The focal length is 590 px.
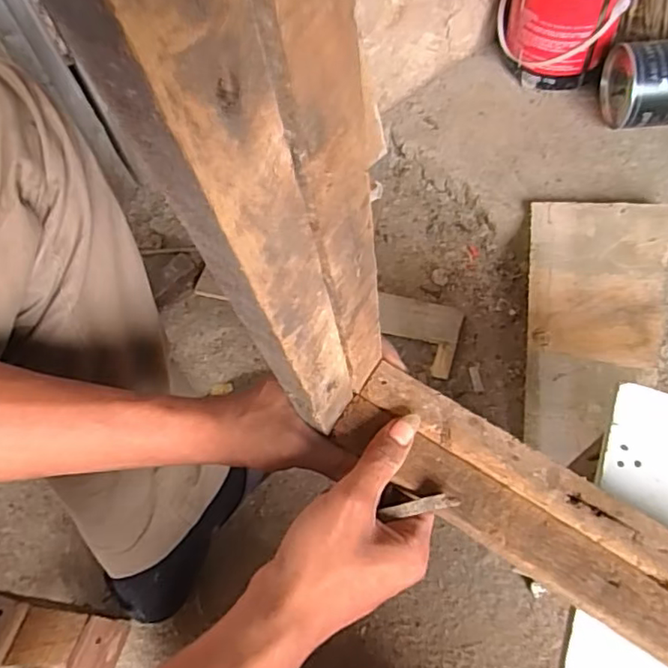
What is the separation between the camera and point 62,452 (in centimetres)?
35.3

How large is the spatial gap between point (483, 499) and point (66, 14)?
0.31 m

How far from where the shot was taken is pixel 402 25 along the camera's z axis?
782 millimetres

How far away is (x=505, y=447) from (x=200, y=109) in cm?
28.8

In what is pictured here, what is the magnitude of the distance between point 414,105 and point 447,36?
10.8 cm

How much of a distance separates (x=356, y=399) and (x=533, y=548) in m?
0.13

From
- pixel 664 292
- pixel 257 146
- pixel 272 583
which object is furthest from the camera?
pixel 664 292

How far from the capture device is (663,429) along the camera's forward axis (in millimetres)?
383

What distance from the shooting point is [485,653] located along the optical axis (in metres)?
0.57

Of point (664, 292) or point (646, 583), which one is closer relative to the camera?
point (646, 583)

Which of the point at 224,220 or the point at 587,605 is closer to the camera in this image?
the point at 224,220

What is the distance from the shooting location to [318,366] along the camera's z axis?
27.4cm

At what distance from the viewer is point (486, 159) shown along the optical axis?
2.615ft

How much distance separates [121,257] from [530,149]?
58.2 cm

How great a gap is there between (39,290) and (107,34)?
0.36m

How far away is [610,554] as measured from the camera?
1.067 feet

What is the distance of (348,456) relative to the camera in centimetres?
35.9

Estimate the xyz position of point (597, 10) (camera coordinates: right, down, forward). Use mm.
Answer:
(340, -417, 728)

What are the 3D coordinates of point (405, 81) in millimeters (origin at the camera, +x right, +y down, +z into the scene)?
(107, -374, 848)

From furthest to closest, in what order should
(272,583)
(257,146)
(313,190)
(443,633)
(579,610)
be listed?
1. (443,633)
2. (579,610)
3. (272,583)
4. (313,190)
5. (257,146)

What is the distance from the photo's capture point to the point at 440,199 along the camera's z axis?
0.81m

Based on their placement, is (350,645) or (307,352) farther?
(350,645)

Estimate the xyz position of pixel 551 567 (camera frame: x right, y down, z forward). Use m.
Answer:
(0.120, 0.128, 0.324)
